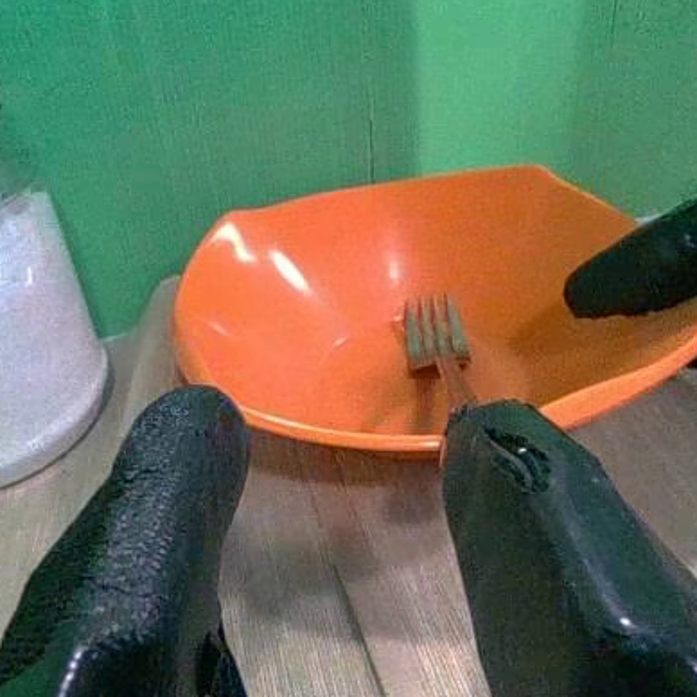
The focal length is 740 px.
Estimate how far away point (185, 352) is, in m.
0.267
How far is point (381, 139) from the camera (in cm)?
36.7
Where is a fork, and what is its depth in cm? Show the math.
Position in the image: (432, 320)
Endpoints: (409, 359), (469, 350)
Span in the image = √((469 - 409)² + (359 - 350)²) = 61 px
Physical span ≈ 2.6 cm
Depth = focal length · physical span / span in the image = 740 · 2.6 / 61 = 31.5 cm
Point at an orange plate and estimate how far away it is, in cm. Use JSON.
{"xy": [297, 288], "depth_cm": 34.4}
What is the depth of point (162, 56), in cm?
33.0
